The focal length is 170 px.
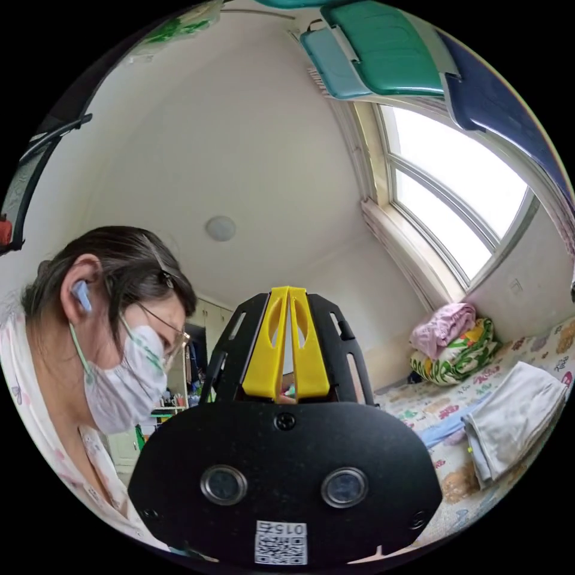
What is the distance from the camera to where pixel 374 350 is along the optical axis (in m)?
3.925

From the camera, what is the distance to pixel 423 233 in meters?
2.896

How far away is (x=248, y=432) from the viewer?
4.3 cm

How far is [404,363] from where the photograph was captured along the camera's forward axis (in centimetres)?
339.1

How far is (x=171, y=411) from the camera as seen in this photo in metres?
2.858

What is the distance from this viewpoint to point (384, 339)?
378.3 cm

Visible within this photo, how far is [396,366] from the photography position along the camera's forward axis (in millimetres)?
3478

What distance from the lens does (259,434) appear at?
43 mm

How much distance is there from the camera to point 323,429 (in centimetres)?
4.3
